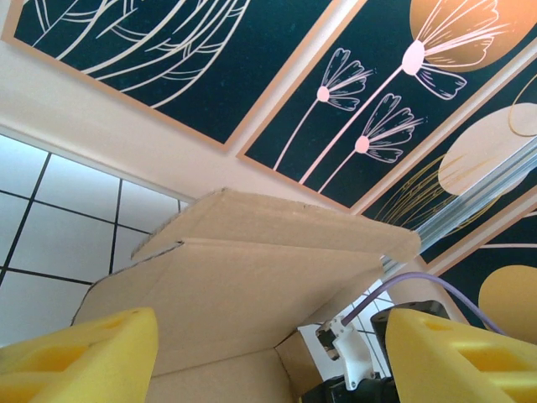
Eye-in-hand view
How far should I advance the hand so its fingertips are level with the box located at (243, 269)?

12 centimetres

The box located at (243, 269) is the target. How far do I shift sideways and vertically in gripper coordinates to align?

2 centimetres to the left; 7 centimetres down

